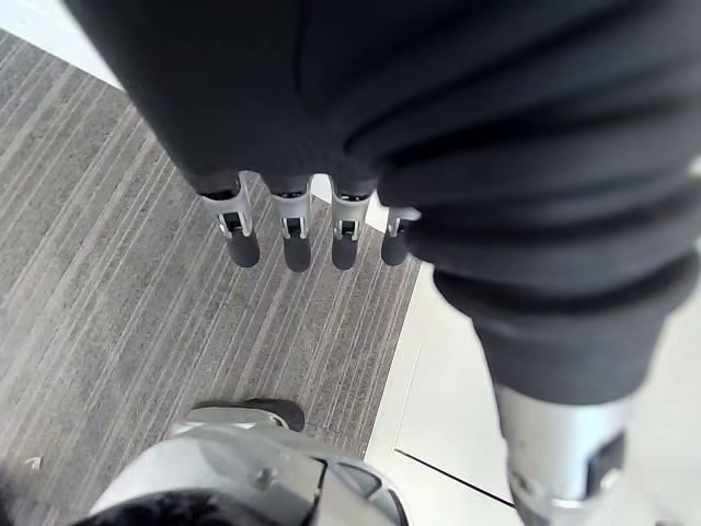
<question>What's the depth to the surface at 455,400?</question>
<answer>I'd estimate 51.0 cm.</answer>
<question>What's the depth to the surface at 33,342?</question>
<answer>I'd estimate 47.2 cm.</answer>
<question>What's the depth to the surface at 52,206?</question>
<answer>I'd estimate 50.5 cm.</answer>
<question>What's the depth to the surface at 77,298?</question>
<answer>I'd estimate 50.0 cm.</answer>
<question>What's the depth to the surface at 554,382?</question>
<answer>I'd estimate 8.2 cm.</answer>
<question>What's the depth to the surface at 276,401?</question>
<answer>I'd estimate 58.2 cm.</answer>
